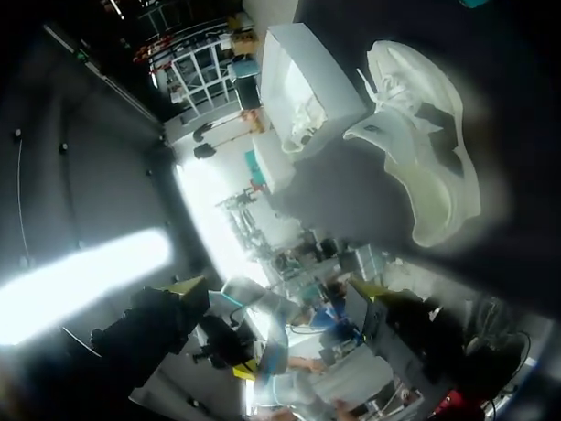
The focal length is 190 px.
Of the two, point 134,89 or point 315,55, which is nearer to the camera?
point 315,55

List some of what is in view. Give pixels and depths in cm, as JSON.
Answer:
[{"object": "shoe", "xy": [423, 155], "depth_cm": 15.7}, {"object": "white shoebox", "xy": [308, 81], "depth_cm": 30.7}]

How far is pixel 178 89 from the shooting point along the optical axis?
9.765 feet

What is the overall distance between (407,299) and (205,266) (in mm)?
4869

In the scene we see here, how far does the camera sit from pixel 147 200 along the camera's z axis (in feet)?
11.32

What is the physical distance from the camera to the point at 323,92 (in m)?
0.31

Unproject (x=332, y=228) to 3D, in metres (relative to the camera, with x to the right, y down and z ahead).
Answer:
(0.246, 0.084, 0.887)

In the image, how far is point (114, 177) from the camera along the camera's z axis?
96.98 inches

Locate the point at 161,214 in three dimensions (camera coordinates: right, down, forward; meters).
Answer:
(-2.730, 0.094, 3.842)

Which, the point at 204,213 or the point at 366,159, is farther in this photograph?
the point at 204,213

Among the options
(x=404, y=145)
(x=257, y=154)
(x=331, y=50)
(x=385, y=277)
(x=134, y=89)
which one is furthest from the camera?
(x=134, y=89)

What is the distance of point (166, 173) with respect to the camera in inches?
161.15

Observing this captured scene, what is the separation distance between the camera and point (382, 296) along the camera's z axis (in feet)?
0.24

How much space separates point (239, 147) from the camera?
4.32 meters

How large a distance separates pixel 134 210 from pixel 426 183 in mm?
3948

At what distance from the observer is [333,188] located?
0.68 m

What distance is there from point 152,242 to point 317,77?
3.67 m

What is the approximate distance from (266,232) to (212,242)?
130.8 centimetres
